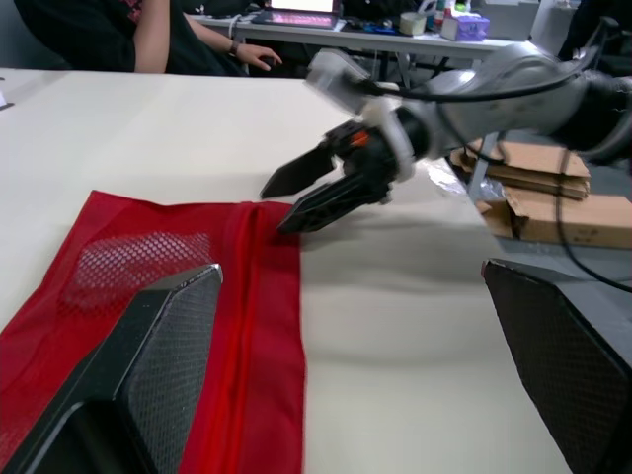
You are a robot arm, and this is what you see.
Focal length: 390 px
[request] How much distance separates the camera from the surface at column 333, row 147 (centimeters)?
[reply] approximately 31.6 cm
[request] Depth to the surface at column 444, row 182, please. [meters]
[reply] approximately 0.405 m
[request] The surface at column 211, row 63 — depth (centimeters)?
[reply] approximately 102.8 cm
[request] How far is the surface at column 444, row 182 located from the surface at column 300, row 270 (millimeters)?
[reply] approximately 204 mm
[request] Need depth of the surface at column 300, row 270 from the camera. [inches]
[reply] approximately 11.4 in
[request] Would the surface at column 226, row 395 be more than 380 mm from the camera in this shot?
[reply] nope
